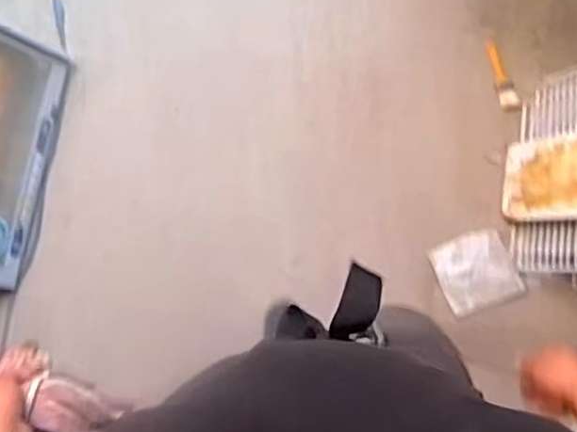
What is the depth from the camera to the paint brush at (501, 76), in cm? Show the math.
Opposite edges: (486, 41), (517, 110)
Actual span across the line of sight: about 18.8 cm
Span in pixels = sqrt((517 - 486)^2 + (110 - 41)^2) = 76 px
Focal length: about 660 px
Depth = focal length * actual span / span in pixels = 660 * 18.8 / 76 = 163.3 cm
